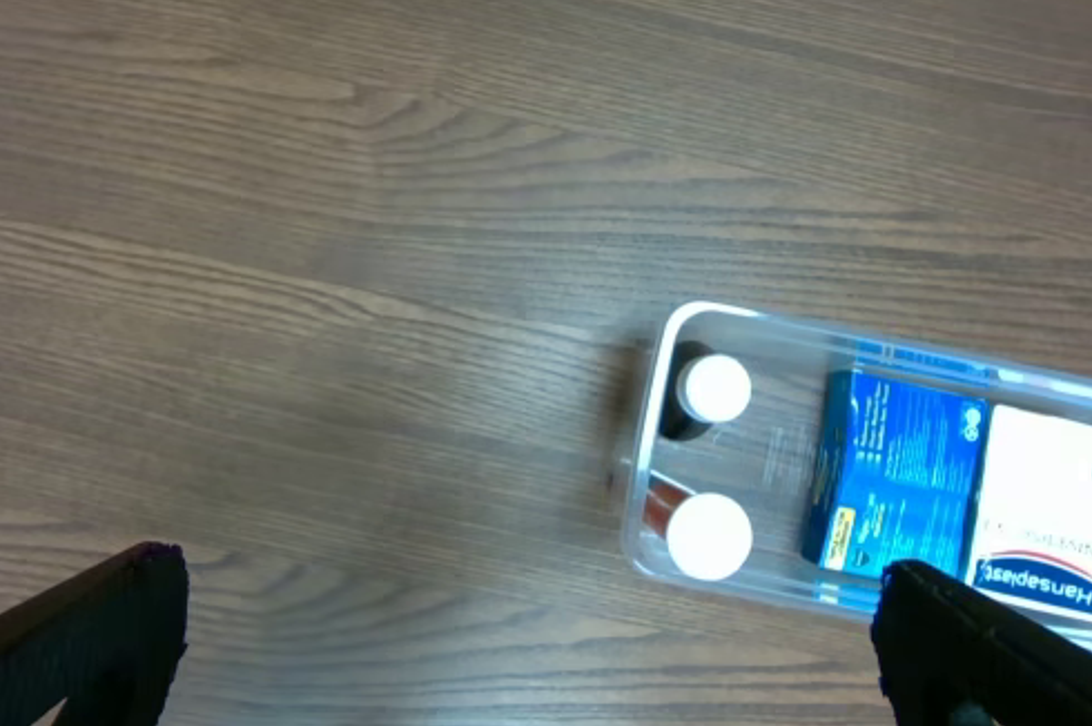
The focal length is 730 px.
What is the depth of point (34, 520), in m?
0.40
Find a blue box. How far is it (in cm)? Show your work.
Location: (905, 430)
Opposite edges: (815, 465), (971, 494)
Span in the image = √((971 − 815)² + (494 − 465)²) = 159 px
Real span ≈ 8.5 cm
Distance = focal length × real span ÷ span in the image = 730 × 8.5 ÷ 159 = 39.0 cm
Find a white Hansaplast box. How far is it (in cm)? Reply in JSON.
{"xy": [1048, 488], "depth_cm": 40.3}
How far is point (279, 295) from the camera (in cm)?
42.3
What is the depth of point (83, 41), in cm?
42.9
